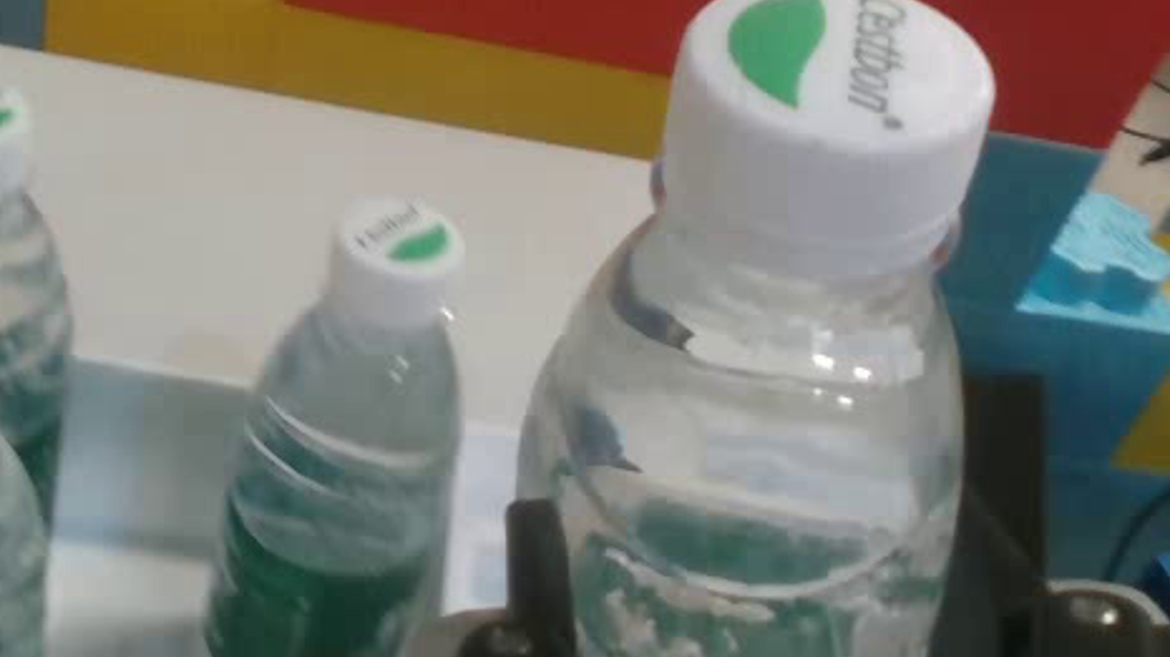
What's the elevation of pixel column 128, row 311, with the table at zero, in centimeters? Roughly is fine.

It's 0 cm up.

